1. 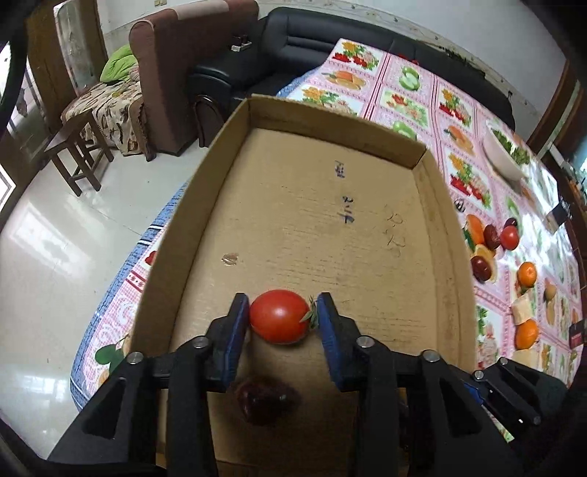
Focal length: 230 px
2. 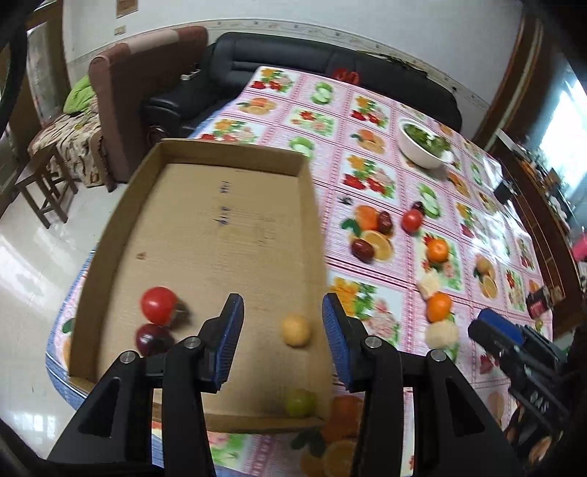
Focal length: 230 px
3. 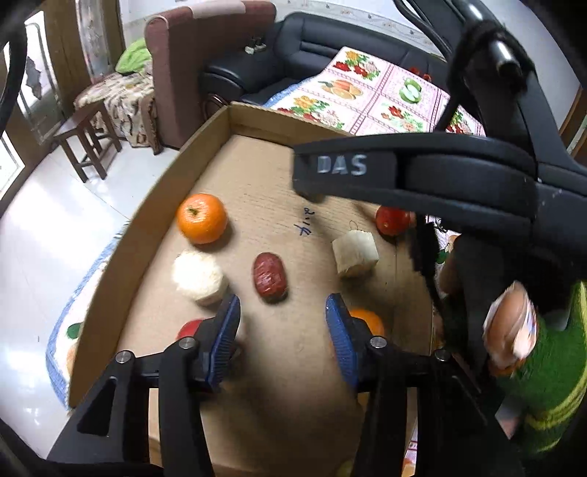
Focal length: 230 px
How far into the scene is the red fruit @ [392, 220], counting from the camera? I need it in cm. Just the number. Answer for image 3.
17.3
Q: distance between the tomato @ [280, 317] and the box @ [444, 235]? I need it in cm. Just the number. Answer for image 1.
16.1
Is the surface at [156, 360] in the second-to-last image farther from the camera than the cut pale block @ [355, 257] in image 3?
Nope.
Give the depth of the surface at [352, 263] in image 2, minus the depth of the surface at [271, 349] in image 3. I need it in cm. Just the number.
11.1
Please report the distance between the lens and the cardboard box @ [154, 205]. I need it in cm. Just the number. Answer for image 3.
14.3
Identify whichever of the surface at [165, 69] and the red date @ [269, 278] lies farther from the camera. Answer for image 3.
surface at [165, 69]
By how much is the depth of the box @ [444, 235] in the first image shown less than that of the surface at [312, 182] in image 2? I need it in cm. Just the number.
8.9
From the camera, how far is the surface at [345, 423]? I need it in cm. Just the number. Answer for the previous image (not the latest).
14.3
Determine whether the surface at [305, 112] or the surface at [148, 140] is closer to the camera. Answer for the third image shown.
surface at [305, 112]
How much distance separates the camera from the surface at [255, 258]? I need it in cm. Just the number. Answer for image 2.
22.1
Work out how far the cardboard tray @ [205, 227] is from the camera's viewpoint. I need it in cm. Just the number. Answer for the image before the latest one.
23.1
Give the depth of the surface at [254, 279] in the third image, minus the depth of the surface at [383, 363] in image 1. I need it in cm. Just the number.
7.7
